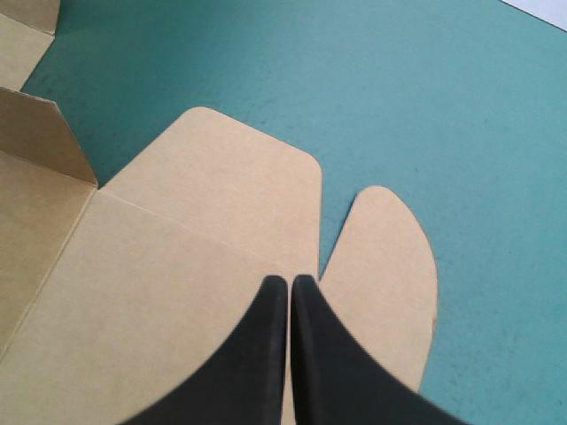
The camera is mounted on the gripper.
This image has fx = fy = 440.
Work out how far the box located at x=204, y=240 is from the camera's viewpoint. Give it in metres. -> About 0.343 metres
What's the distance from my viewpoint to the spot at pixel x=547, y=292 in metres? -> About 0.379 metres
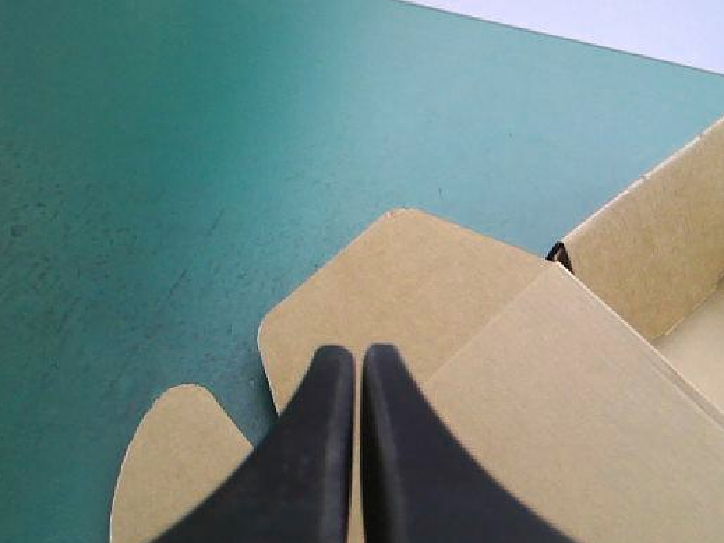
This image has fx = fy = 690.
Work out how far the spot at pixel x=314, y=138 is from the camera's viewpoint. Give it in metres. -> About 0.542 metres
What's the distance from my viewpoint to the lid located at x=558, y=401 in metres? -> About 0.356 metres
